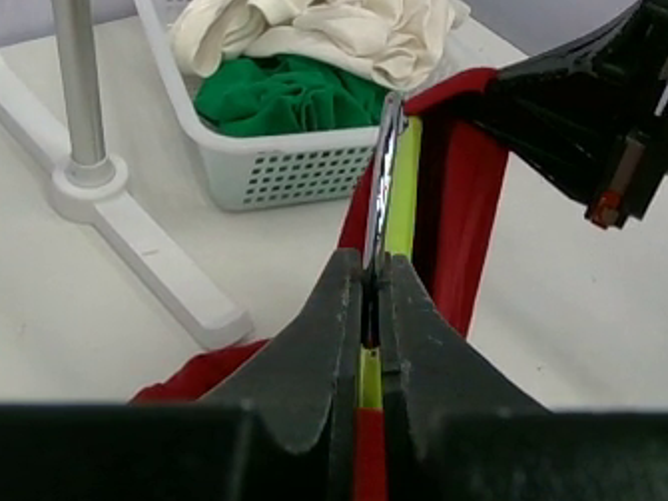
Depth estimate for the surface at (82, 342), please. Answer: 0.530 meters or so.
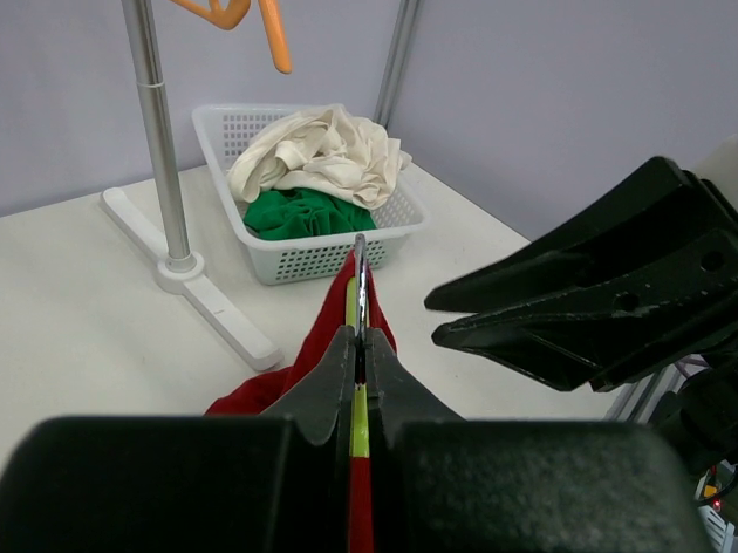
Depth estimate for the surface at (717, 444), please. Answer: 0.452 meters or so.
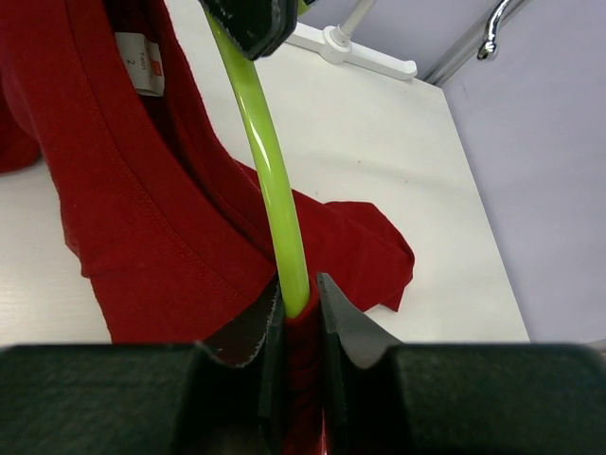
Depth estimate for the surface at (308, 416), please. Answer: 0.113 meters or so.
